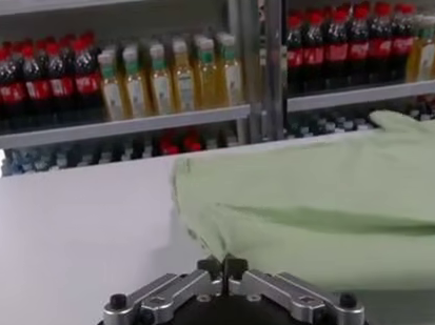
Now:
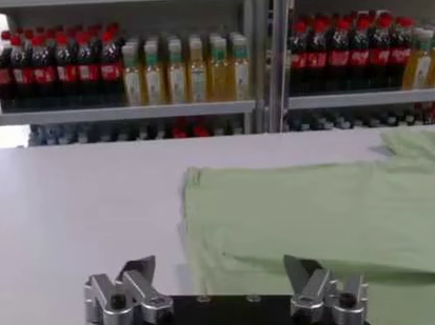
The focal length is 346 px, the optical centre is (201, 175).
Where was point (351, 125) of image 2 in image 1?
[354, 125]
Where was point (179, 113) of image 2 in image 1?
[167, 124]
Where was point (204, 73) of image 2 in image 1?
[192, 78]
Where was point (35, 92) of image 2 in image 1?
[2, 112]
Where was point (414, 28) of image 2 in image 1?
[414, 15]
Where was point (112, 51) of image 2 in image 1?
[87, 61]
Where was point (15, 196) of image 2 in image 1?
out of view
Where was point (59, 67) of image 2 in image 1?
[28, 83]
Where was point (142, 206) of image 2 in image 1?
[130, 254]
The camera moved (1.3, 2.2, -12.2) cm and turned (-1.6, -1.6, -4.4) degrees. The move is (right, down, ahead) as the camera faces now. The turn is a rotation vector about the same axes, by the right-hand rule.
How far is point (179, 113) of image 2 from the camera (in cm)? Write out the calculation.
In image 1: (167, 124)
Lens distortion: small
Corrected for the turn = (167, 124) rotated by (1.6, 1.6, 4.4) degrees = (181, 112)
Shift in x = 181 − 179 = 2 px, too small to triangulate
Depth ≈ 116.9 cm
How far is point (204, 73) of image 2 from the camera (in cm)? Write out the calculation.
In image 1: (192, 78)
Lens distortion: small
Corrected for the turn = (192, 78) rotated by (1.6, 1.6, 4.4) degrees = (210, 67)
Shift in x = 210 − 204 = 6 px, too small to triangulate
Depth ≈ 114.3 cm
